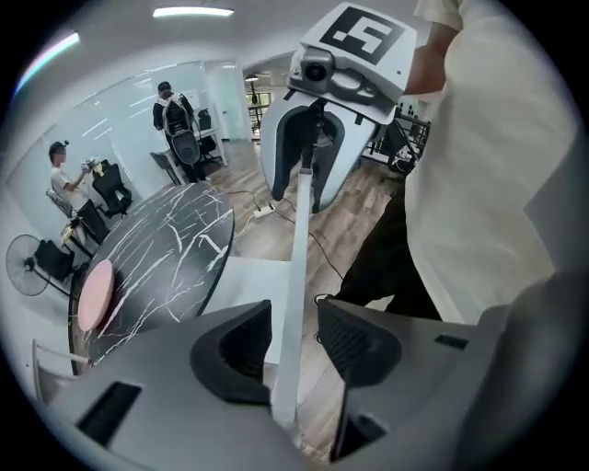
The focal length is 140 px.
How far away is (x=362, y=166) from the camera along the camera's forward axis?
2.158 meters

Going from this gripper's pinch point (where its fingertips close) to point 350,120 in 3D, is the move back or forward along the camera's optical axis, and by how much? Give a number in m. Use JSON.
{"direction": "back", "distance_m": 0.019}

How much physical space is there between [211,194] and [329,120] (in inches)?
20.33

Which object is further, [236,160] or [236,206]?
[236,160]

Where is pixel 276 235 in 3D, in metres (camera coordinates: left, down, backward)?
(0.162, 0.022, -1.218)

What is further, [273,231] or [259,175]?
[259,175]

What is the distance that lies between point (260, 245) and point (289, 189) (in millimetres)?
857

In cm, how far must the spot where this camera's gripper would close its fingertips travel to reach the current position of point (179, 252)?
36.4

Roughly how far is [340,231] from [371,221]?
40.4 centimetres

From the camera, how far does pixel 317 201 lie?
0.404 ft

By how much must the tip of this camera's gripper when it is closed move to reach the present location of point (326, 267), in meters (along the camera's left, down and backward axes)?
(-0.237, 0.211, -0.942)

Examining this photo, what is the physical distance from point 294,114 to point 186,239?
398 mm

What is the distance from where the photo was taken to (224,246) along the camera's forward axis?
313 millimetres

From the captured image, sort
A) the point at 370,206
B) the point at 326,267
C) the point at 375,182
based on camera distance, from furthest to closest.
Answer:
the point at 375,182 → the point at 370,206 → the point at 326,267

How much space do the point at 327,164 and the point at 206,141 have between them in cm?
294.6

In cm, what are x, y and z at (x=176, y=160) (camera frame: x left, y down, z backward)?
(188.7, -116.5, -165.4)

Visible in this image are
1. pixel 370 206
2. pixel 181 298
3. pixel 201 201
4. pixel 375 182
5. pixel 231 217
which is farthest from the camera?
pixel 375 182

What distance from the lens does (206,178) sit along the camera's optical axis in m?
2.063

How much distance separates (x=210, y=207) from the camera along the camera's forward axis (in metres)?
0.420

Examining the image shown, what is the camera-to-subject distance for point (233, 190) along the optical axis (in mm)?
1723

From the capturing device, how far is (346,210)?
1455mm

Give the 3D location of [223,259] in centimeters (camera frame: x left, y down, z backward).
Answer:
(16.2, 6.0, -29.0)

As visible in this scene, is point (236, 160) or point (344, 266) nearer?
point (344, 266)

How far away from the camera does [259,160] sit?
2.359 meters

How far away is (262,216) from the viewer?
138.1cm

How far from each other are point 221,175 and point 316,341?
2.530m

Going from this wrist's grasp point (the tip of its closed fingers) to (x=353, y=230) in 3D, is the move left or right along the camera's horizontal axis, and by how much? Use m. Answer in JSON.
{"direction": "right", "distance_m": 0.561}
